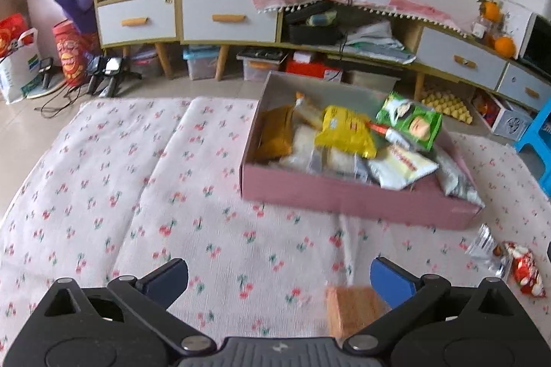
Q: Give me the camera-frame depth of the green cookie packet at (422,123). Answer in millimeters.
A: Somewhere near 292mm.
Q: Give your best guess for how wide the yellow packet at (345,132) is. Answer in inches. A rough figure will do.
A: About 2in.
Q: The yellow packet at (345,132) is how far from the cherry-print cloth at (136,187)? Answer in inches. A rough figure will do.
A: It comes to 9in.
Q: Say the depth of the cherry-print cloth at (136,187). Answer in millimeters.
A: Roughly 270mm from the viewpoint.
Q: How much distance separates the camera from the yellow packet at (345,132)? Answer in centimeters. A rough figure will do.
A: Estimated at 29cm.
